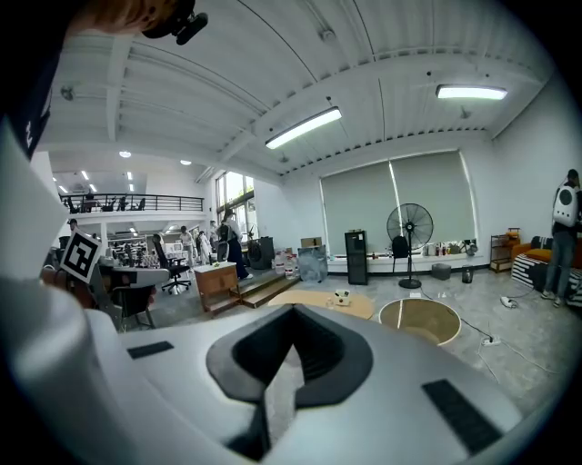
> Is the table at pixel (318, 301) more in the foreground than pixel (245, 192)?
yes
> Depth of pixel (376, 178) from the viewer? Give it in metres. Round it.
2.84 m
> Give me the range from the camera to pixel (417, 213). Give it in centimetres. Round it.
192 cm
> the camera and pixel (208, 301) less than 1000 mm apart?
no
